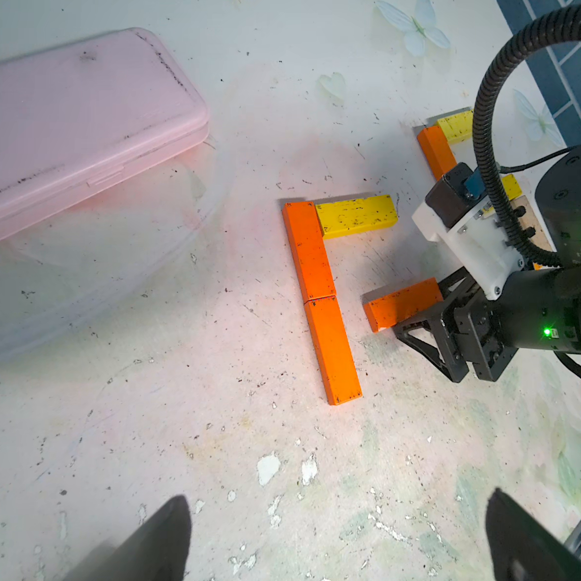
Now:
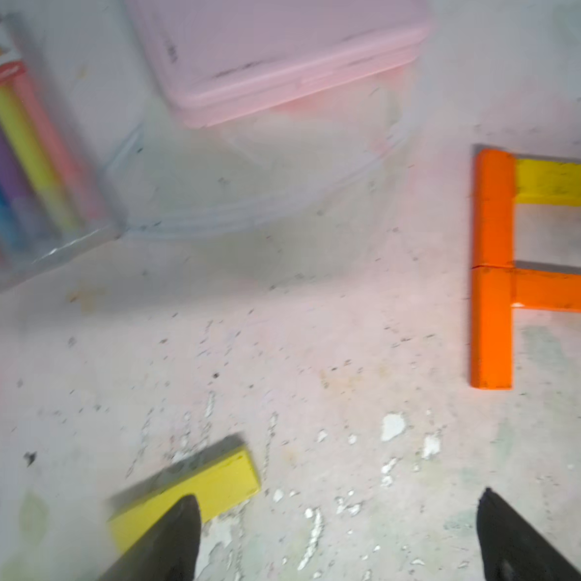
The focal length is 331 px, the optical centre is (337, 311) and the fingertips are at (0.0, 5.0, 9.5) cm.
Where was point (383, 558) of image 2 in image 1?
out of view
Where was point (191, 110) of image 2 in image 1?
out of view
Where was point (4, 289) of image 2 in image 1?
out of view
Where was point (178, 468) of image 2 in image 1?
out of view
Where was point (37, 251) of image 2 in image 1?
out of view
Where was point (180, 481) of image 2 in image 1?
out of view
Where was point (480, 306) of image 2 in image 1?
[317, 335]
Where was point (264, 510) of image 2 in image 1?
out of view
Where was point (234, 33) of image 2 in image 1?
out of view
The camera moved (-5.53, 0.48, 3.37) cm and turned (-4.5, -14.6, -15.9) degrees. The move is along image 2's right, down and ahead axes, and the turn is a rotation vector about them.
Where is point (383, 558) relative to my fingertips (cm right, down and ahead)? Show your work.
Same point in image 1: out of view, so can't triangulate
Estimated depth ≈ 24.2 cm
Right of the camera ≈ 3.4 cm
Down from the camera ≈ 16.8 cm
Offset = (right, down, depth) - fingertips = (3.4, 16.8, 24.2) - (0.0, 5.0, 9.5) = (3.4, 11.8, 14.7) cm
Between the fingers? no
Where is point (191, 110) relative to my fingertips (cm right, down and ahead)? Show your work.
Same point in image 1: out of view, so can't triangulate
Estimated depth ≈ 21.3 cm
Right of the camera ≈ -9.4 cm
Down from the camera ≈ -12.2 cm
Offset = (right, down, depth) - fingertips = (-9.4, -12.2, 21.3) - (0.0, 5.0, 9.5) = (-9.4, -17.2, 11.8) cm
Between the fingers? no
